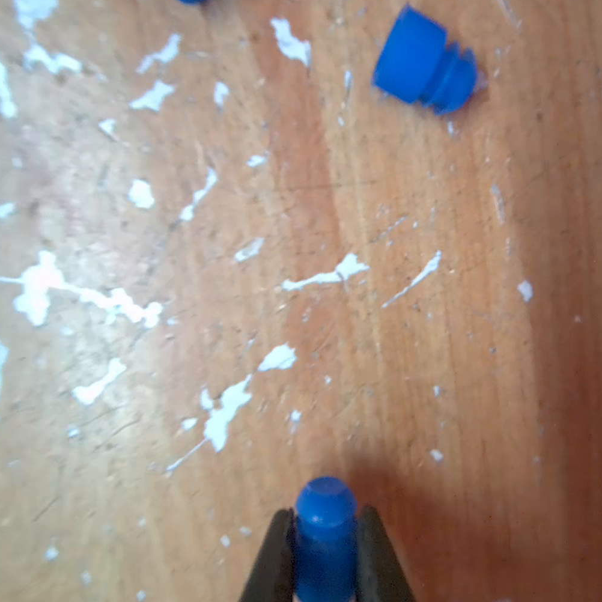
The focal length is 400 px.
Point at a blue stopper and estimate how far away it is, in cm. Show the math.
Position in the image: (424, 72)
Edge pixels: (385, 42), (473, 89)
Span in pixels = sqrt((473 - 385)**2 + (89 - 42)**2) = 100 px
Real span ~ 2.2 cm
Distance = focal length * real span / span in pixels = 400 * 2.2 / 100 = 8.8 cm
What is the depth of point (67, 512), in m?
0.111
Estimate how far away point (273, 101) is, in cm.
10.0
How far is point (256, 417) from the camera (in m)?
0.109
